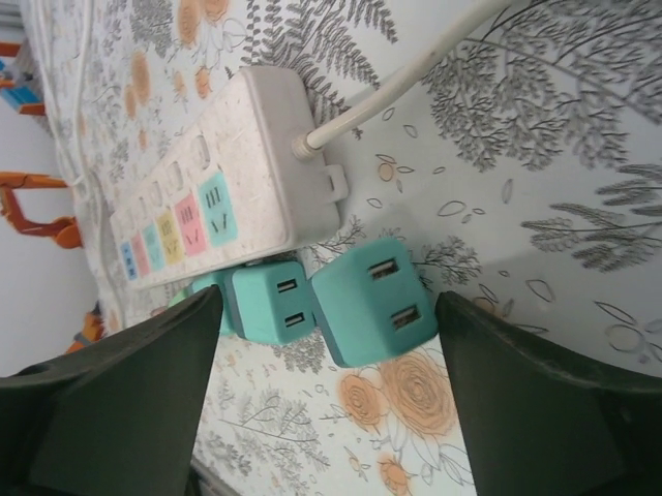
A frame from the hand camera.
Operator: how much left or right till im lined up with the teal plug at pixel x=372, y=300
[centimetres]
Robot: 1.5 centimetres right.
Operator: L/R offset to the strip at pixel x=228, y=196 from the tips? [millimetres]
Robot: 50 millimetres left.
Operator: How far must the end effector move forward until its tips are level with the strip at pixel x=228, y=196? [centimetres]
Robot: 6.4 centimetres.
